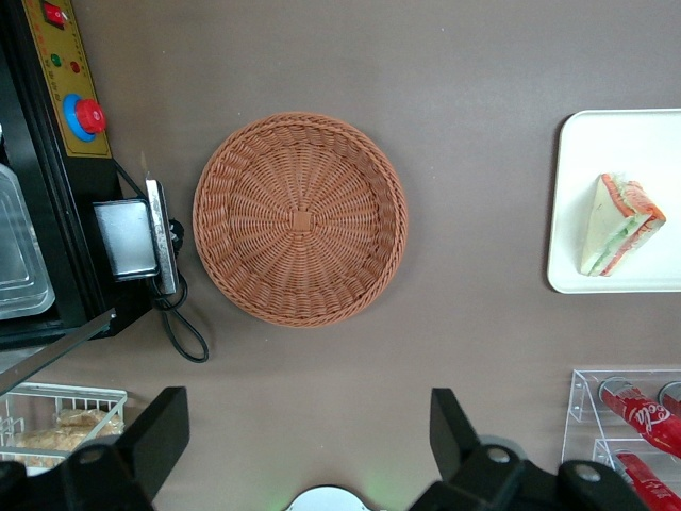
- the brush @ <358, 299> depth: Not in the image.
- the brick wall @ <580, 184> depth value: Not in this picture.
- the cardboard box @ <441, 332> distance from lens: No cardboard box in view.
